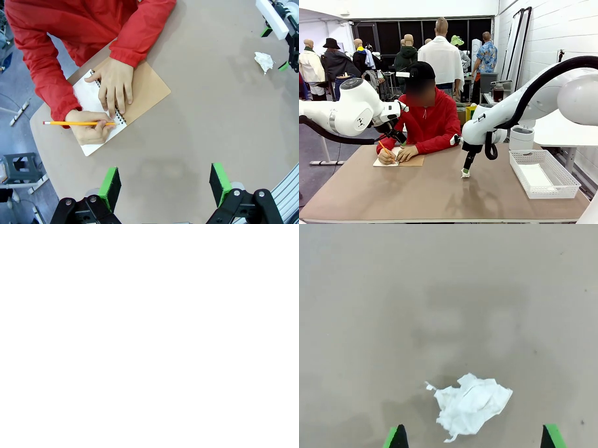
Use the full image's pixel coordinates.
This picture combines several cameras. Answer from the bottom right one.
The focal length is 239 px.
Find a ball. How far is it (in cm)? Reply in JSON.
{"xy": [473, 404], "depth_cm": 16.2}
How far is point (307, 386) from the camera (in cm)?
18.4
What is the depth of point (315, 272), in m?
0.169
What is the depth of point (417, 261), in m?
0.174
